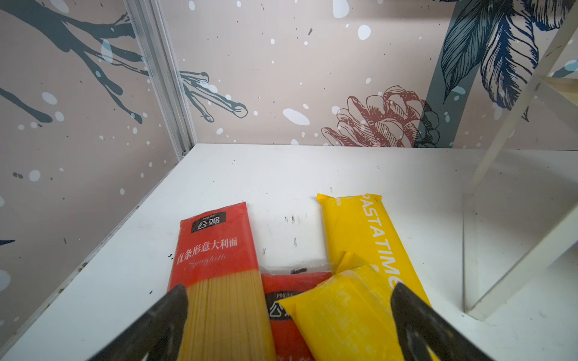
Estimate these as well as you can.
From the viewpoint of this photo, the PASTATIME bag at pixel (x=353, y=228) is 239 millimeters away.
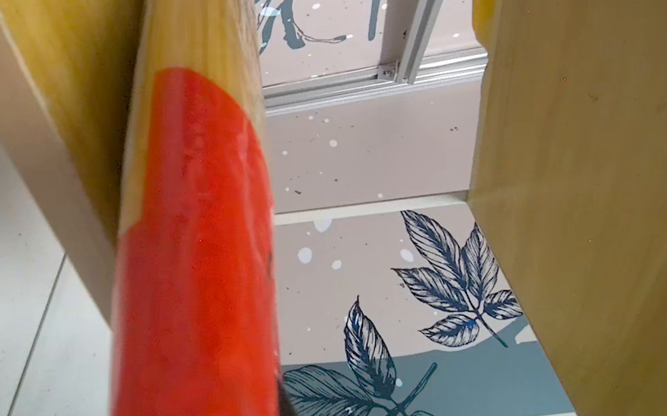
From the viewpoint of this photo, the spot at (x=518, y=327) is 776 millimeters away.
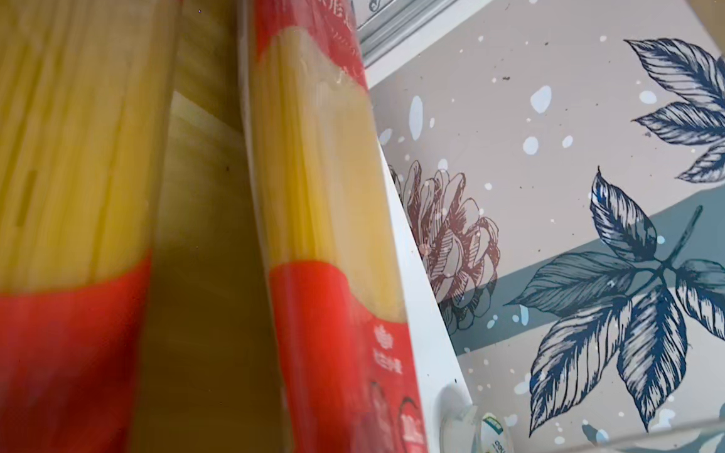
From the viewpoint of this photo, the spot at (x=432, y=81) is 685 millimeters away.
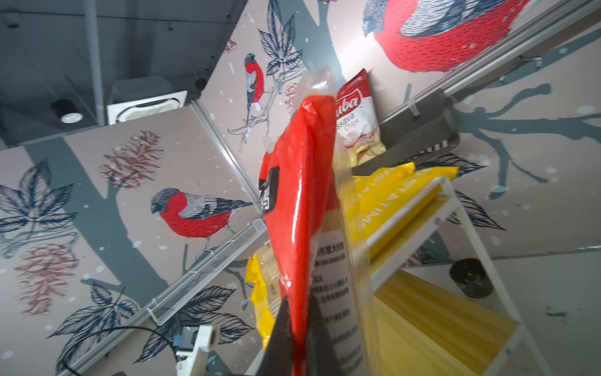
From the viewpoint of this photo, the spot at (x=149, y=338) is 643 millimeters away.
